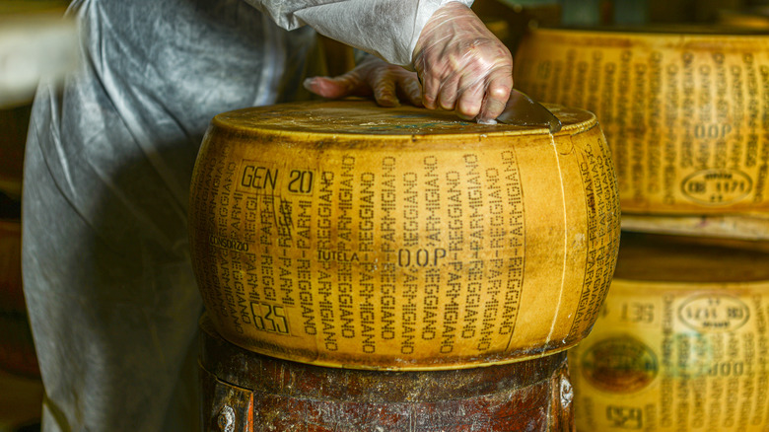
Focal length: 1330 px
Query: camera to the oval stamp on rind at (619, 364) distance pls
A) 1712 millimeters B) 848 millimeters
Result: A) 1712 millimeters
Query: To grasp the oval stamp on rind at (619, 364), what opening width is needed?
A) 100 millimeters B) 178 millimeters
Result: A) 100 millimeters
